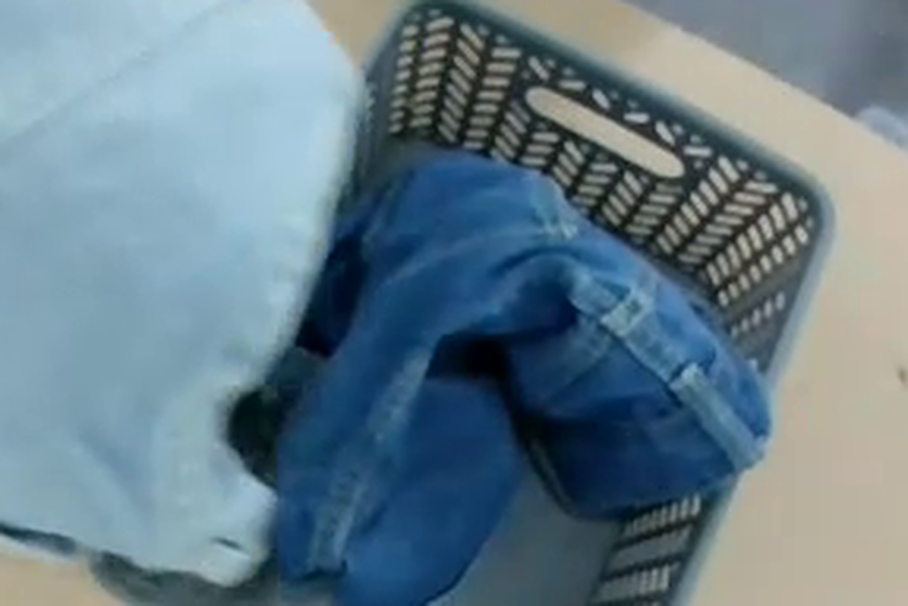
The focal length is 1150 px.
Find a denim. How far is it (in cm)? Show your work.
Pixel: (487, 329)
Edge pixels: (279, 448), (667, 279)
Size in the image = √((667 - 279)² + (448 - 279)²) = 423 px
Actual size ≈ 16.7 cm
Distance from the camera = focal length · actual size / size in the image = 1150 · 16.7 / 423 = 45.4 cm
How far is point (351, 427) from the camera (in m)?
0.44
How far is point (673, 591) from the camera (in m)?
0.45
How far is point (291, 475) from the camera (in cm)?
46.3
